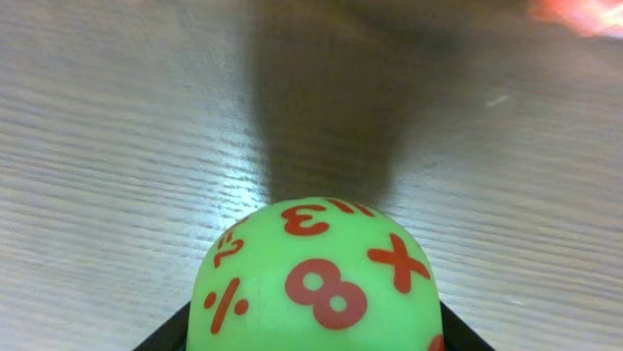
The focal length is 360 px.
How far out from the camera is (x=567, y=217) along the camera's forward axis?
129 mm

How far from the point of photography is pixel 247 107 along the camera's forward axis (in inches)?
4.74

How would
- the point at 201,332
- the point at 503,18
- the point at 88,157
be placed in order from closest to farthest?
the point at 201,332 → the point at 503,18 → the point at 88,157

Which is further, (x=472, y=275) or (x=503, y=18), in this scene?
(x=472, y=275)

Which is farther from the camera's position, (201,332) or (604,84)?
(604,84)

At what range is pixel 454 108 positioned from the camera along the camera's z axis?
117 millimetres

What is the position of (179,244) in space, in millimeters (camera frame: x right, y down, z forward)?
(-51, 27, 140)

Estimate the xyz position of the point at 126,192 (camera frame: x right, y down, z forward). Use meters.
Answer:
(-0.069, 0.006, 0.133)

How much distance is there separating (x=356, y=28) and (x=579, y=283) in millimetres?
127

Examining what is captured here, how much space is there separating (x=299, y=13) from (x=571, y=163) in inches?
4.04

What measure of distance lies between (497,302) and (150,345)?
131 mm

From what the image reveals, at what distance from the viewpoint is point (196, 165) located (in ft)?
0.421

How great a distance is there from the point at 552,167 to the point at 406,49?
0.212 ft

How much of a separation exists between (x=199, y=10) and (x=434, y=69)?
0.075 metres

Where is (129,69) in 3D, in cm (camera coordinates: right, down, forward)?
(-6.0, -3.5, 11.8)

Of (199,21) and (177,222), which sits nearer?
(199,21)

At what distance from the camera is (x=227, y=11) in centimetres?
11.1

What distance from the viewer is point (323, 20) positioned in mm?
110

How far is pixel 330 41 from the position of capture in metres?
0.112

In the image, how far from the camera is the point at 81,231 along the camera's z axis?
140 millimetres

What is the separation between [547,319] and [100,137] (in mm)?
184

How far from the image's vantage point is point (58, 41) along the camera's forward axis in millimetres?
116

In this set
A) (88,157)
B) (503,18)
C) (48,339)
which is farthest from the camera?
(48,339)
